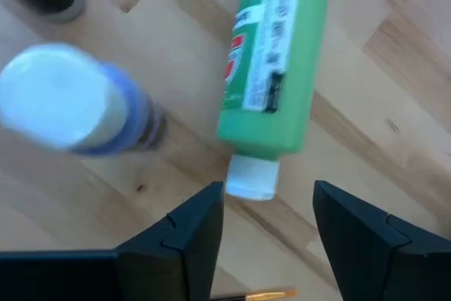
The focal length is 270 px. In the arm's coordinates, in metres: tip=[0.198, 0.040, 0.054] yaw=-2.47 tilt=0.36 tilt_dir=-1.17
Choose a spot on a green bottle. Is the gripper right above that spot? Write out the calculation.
Green bottle: at (279, 26)
Going straight down, the gripper lands at: (261, 181)
Error right in the image ≈ 0.005 m
Error up in the image ≈ 0.077 m
Image right, in the arm's axes = (cos(yaw), sin(yaw)) = (cos(-2.47), sin(-2.47)) = (-0.783, -0.622)
Image up, in the arm's axes = (-sin(yaw), cos(yaw)) = (0.622, -0.783)
Move = error right · image right + error up · image up = 0.005 · (-0.783, -0.622) + 0.077 · (0.622, -0.783) = (0.044, -0.063) m
Target = tip + move = (0.198, 0.040) + (0.044, -0.063) = (0.242, -0.023) m
Distance to move = √(0.044² + (-0.063)²) = 0.077 m
Lined up (within 0.02 m)? 0.077 ≥ 0.02, so no
